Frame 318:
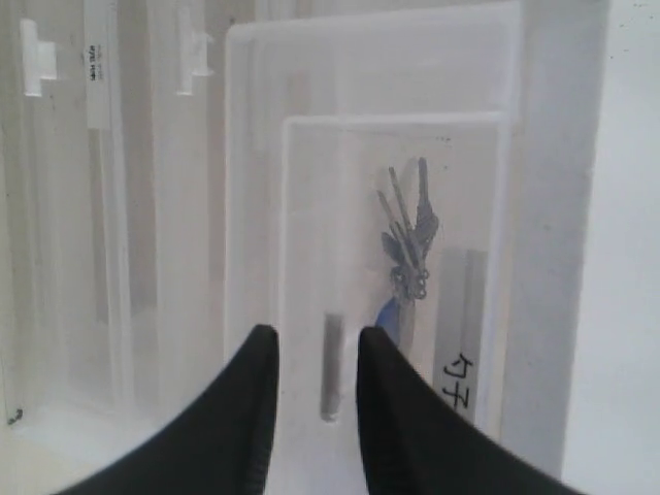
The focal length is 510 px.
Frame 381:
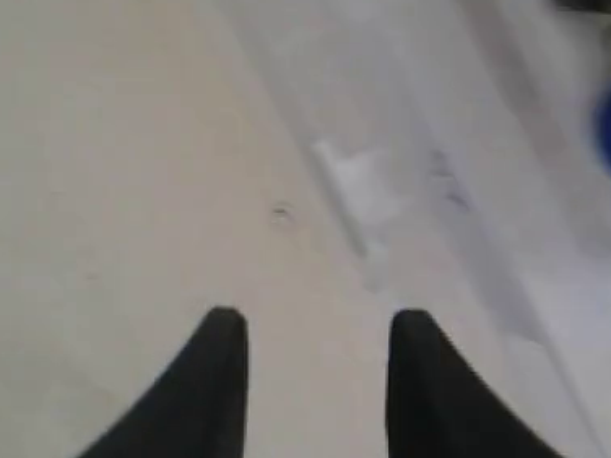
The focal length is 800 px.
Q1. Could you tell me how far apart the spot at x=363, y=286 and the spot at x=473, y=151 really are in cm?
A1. roughly 8.5 cm

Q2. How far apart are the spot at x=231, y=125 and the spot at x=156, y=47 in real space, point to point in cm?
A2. Roughly 4.7 cm.

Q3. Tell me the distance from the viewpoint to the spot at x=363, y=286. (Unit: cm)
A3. 38.0 cm or so.

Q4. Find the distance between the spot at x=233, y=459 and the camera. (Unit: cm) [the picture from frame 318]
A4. It's roughly 6.6 cm from the lens.

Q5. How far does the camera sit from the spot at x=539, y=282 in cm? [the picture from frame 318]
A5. It's about 13.8 cm away.

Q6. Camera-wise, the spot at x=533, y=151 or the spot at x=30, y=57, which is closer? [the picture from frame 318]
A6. The spot at x=533, y=151 is nearer.

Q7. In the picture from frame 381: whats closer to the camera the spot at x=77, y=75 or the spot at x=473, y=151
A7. The spot at x=77, y=75 is the nearer one.

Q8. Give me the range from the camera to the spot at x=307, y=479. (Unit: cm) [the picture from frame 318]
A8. About 21.3 cm from the camera.

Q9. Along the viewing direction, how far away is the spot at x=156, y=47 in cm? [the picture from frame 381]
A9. Around 34.4 cm.

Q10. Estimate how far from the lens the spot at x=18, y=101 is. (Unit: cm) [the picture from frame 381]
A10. The spot at x=18, y=101 sits about 32.4 cm away.

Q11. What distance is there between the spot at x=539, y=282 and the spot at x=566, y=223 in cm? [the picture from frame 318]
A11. It's about 1.7 cm.

